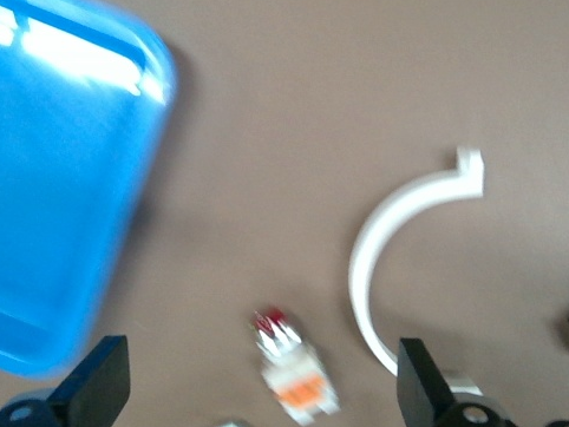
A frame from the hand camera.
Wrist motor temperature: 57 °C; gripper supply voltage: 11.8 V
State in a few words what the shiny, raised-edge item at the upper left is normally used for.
Holding or carrying items
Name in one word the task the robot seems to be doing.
Grasping
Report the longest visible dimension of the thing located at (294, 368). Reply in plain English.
In real life, the thing located at (294, 368) is about 8.2 centimetres long.
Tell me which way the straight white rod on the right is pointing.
It's curved, not straight.
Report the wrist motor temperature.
57 °C
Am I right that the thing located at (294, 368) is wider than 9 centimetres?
no
